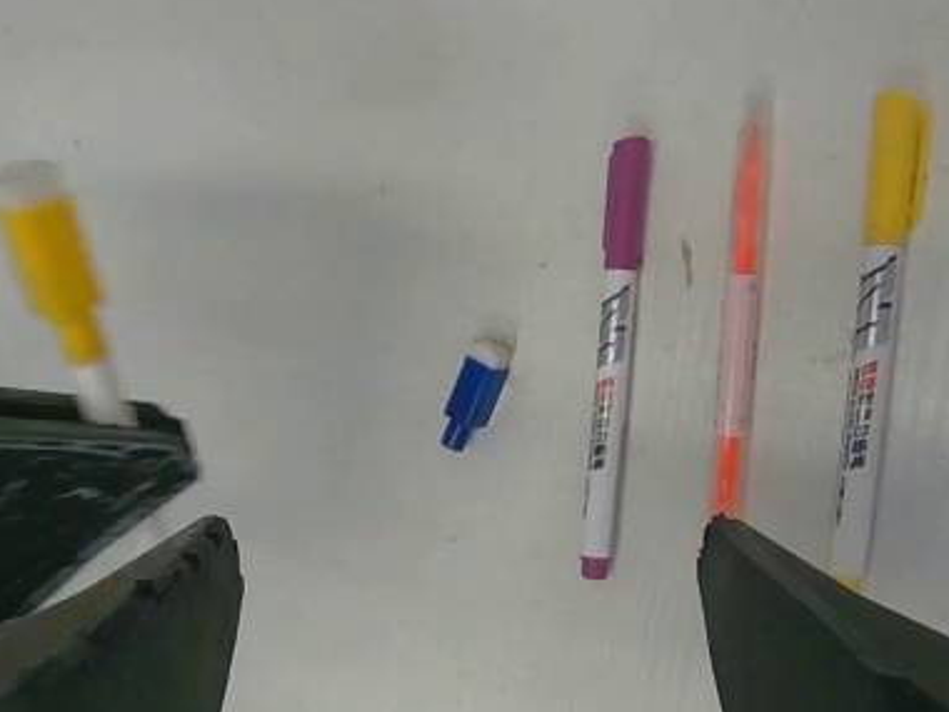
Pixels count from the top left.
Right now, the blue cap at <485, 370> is 18.7 centimetres from the gripper tips.
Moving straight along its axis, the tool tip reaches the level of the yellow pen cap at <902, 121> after 15.0 centimetres.
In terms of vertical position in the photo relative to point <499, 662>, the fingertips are further up.
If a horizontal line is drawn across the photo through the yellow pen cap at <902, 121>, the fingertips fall below it.
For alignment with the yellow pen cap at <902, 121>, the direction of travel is right.
